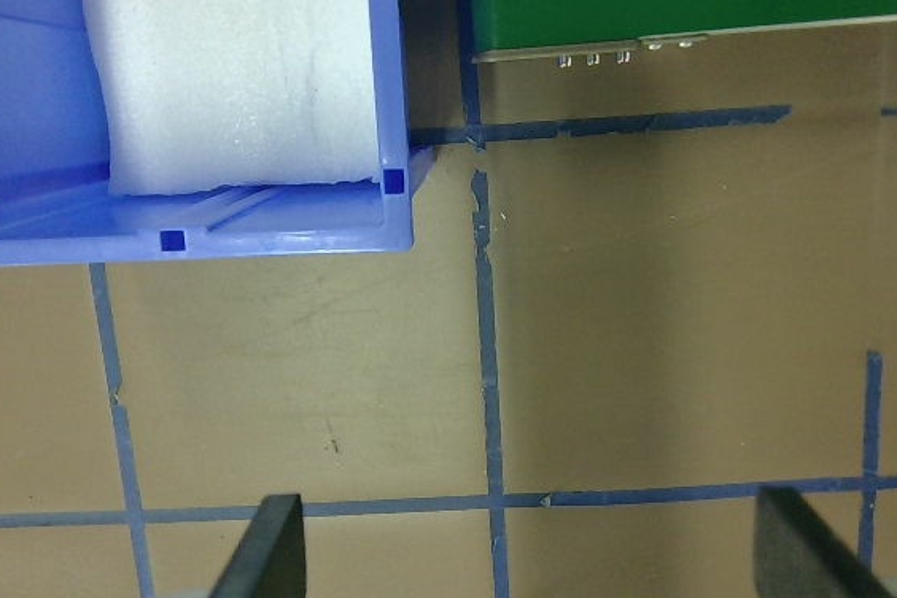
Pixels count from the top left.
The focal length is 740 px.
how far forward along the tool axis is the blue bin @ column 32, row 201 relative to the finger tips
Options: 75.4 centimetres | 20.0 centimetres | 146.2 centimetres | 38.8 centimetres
20.0 centimetres
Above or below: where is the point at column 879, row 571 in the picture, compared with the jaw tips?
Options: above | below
below
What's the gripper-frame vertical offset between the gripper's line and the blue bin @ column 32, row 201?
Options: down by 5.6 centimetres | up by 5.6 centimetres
up by 5.6 centimetres
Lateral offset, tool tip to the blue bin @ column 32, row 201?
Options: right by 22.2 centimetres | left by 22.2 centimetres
left by 22.2 centimetres
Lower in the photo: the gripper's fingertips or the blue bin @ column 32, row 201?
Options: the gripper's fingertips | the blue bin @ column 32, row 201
the gripper's fingertips
